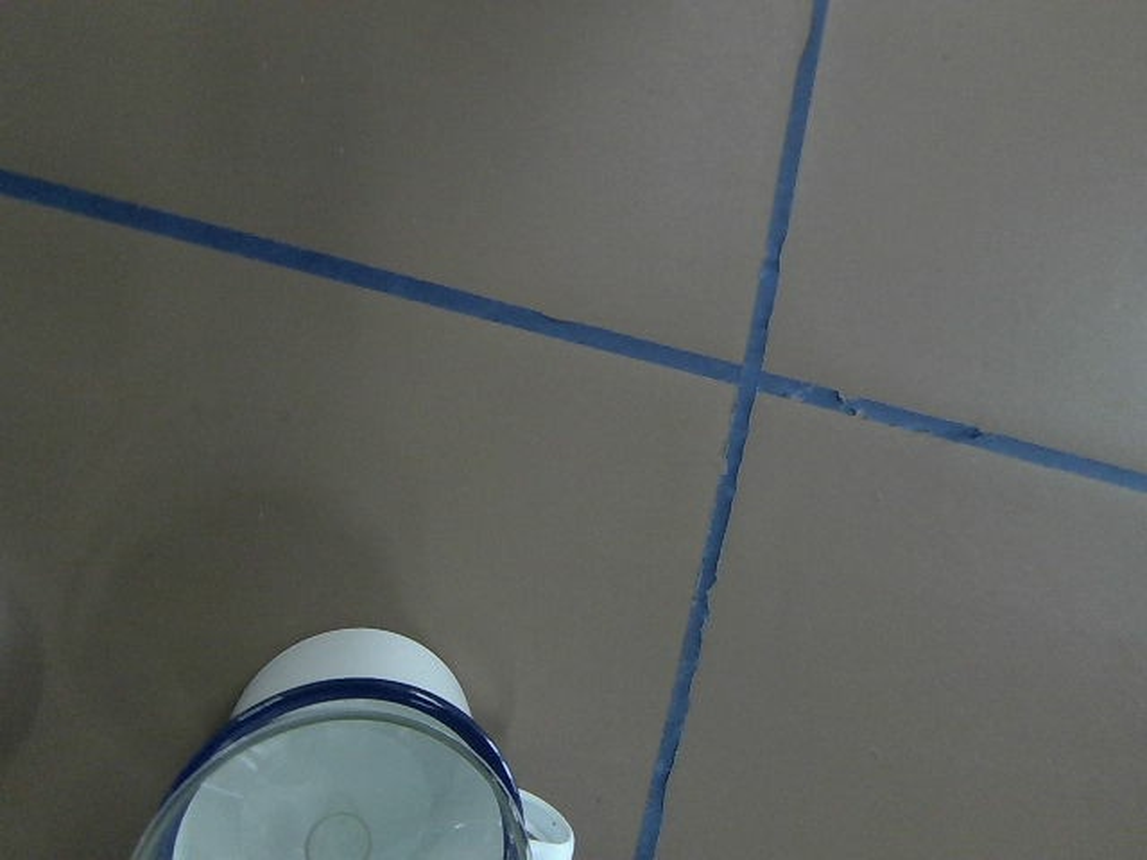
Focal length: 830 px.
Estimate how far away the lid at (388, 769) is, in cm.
26.4
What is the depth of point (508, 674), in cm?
37.0
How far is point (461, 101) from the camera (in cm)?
36.5
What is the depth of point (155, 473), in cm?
33.2
